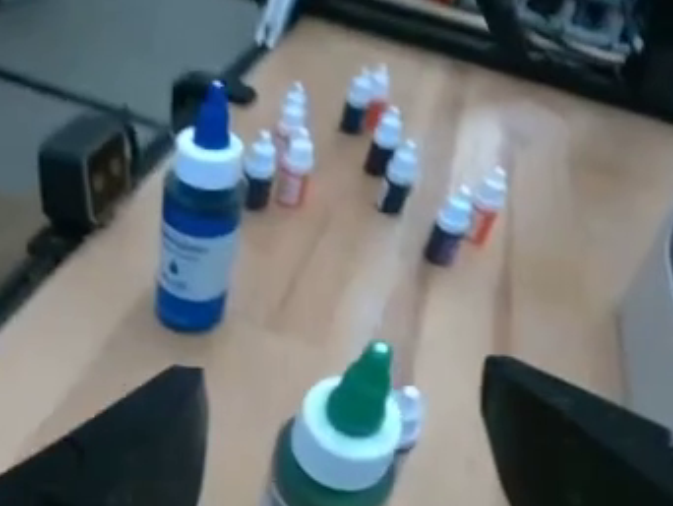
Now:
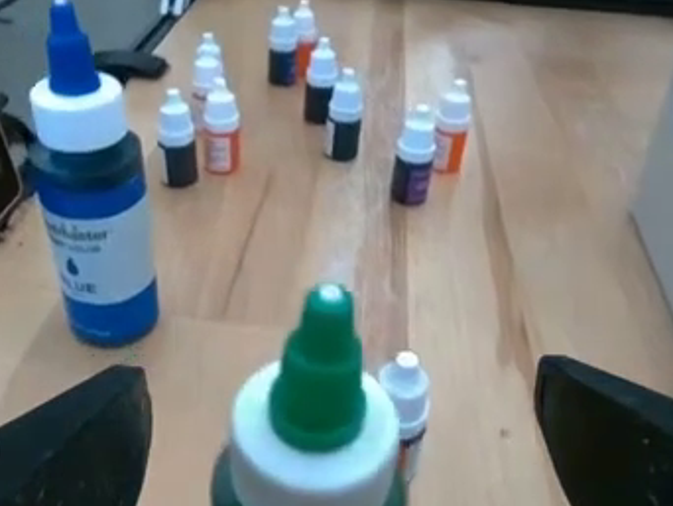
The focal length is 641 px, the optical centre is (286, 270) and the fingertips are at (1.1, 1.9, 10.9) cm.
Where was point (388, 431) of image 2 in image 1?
[394, 436]
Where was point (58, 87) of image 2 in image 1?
[200, 141]
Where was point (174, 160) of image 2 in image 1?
[254, 188]
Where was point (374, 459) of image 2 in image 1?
[383, 449]
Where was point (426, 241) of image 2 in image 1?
[445, 298]
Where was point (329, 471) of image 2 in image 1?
[354, 448]
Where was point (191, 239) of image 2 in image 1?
[257, 258]
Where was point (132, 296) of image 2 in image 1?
[211, 297]
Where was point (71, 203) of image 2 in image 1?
[187, 222]
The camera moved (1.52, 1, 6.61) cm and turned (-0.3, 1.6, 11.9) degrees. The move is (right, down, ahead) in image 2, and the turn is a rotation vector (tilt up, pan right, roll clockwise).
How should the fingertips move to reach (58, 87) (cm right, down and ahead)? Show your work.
Match in image 1: (200, 141)
Lens distortion: small
Without the rotation = (200, 141) rotated by (0.3, -1.6, -11.9) degrees = (156, 159)
Disparity in x = 156 - 58 = 98 px
Pixels from centre = 156 - 286 = -130 px
Depth = (focal length · move right - pixels from centre · move ahead) / disparity = (641 · 1.52 - (-130) · 6.61) / 98 = (974.32 - (-859.3)) / 98 = 1833.62 / 98 = 18.7 cm
Right of the camera = (x - centre x) · depth / focal length = (58 - 286) · 18.7 / 641 = -6.7 cm
Down from the camera = (y - centre y) · depth / focal length = (87 - 270) · 18.7 / 641 = -5.3 cm
From the fingertips = (right, down, depth) - fingertips = (-6.7, -5.3, 18.7) - (1.1, 1.9, 10.9) = (-7.8, -7.2, 7.8) cm
Between the fingers? no
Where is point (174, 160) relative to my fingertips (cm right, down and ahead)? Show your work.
Match in image 1: (254, 188)
Lens distortion: small
Without the rotation = (254, 188) rotated by (0.3, -1.6, -11.9) degrees = (219, 195)
Disparity in x = 219 - 174 = 45 px
Pixels from centre = 219 - 286 = -67 px
Depth = (focal length · move right - pixels from centre · move ahead) / disparity = (641 · 1.52 - (-67) · 6.61) / 45 = (974.32 - (-442.87)) / 45 = 1417.19 / 45 = 31.5 cm
Right of the camera = (x - centre x) · depth / focal length = (174 - 286) · 31.5 / 641 = -5.5 cm
Down from the camera = (y - centre y) · depth / focal length = (160 - 270) · 31.5 / 641 = -5.4 cm
From the fingertips = (right, down, depth) - fingertips = (-5.5, -5.4, 31.5) - (1.1, 1.9, 10.9) = (-6.6, -7.3, 20.6) cm
Between the fingers? no
